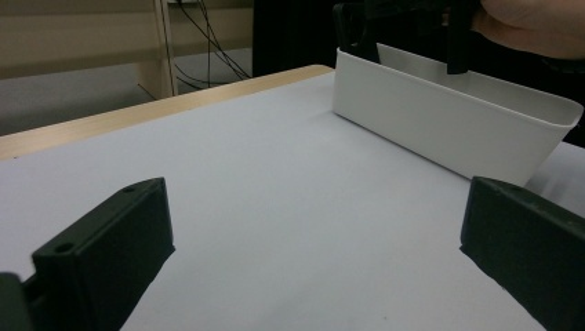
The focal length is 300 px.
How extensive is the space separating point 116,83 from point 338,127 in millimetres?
2095

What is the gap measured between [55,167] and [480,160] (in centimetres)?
45.7

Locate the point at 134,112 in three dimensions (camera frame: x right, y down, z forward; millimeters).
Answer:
(-235, -79, 442)

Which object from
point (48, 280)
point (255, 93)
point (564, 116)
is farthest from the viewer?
point (255, 93)

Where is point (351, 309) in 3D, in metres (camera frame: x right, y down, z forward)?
(0.042, 0.104, 0.216)

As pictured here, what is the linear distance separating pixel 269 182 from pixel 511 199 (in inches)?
10.14

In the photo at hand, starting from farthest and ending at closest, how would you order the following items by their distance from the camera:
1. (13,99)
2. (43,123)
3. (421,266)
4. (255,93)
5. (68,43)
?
(13,99) → (43,123) → (68,43) → (255,93) → (421,266)

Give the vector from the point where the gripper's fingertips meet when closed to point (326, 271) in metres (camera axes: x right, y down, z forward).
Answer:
(0.017, 0.077, 0.126)

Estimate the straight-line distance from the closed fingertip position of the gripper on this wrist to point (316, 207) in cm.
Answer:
18.9

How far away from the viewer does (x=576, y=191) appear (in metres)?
0.373

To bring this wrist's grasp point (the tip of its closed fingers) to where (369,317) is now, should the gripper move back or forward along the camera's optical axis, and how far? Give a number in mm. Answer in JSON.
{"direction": "forward", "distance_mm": 99}

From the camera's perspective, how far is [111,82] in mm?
2031

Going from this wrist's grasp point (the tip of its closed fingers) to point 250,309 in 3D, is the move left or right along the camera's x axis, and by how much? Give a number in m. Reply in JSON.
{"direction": "left", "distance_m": 0.039}

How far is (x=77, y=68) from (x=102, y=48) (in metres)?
0.142

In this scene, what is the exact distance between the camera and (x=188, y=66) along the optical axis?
210.3cm

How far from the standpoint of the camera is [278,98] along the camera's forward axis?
1.659ft

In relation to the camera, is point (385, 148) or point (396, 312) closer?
point (396, 312)

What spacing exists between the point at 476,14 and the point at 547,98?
0.428ft

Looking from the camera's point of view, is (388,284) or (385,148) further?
(385,148)

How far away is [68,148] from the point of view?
0.333 m

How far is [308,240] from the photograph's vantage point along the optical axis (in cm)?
26.3

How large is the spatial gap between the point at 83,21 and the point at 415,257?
5.292 feet

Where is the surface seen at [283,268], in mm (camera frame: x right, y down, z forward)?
(-7, 81, 238)

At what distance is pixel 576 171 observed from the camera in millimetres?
414

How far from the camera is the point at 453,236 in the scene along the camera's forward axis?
28.6 centimetres

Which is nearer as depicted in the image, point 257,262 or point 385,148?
point 257,262

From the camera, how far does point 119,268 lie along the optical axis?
0.065 m
